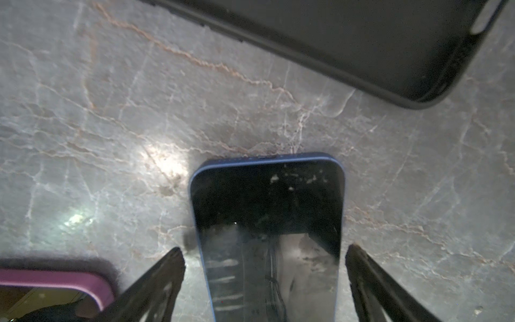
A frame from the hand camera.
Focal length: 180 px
### fingers -> the blue-edged phone at <267, 200>: lateral, vertical, depth?
Right 0.3 cm, up 3.2 cm and forward 0.4 cm

